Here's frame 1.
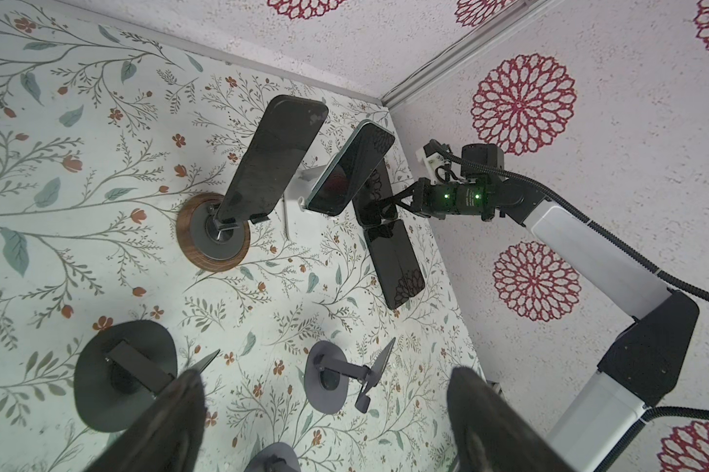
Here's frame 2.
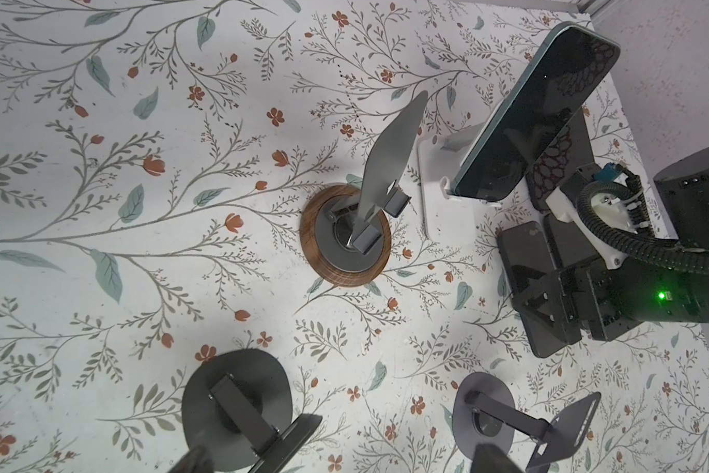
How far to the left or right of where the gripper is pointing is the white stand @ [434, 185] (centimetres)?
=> right by 9.8
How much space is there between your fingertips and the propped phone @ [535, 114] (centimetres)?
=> 30.2
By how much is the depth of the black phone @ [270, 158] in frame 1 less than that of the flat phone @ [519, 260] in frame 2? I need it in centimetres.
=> 10.4
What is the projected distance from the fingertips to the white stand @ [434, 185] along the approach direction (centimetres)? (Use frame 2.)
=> 31.4
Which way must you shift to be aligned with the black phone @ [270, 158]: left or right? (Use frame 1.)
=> left
